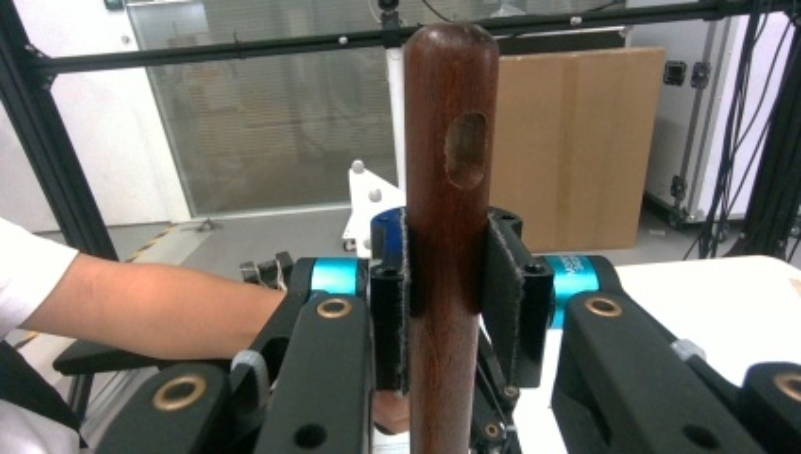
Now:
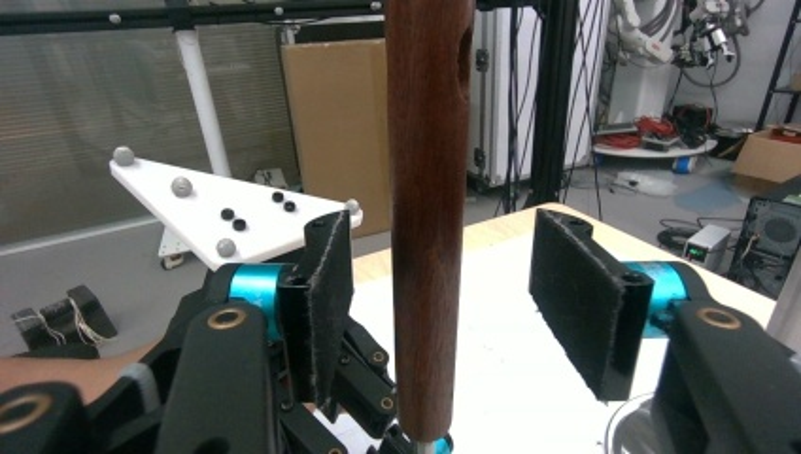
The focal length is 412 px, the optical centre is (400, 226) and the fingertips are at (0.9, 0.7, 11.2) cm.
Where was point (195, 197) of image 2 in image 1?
[381, 202]
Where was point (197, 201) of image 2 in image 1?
[381, 205]
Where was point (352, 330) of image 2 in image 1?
[489, 360]
